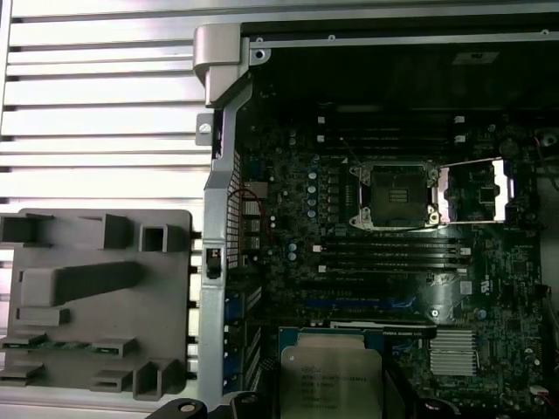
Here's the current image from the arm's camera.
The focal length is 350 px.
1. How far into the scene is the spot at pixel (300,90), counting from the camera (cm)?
Roughly 31.9 centimetres.
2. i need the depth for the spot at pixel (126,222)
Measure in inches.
Roughly 15.7 inches.
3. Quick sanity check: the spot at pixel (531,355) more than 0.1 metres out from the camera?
Yes.
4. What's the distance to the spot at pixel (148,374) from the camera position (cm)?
Roughly 36.2 centimetres.
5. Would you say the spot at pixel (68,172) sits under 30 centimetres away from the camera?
No.
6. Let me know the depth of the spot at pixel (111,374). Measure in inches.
Roughly 14.7 inches.
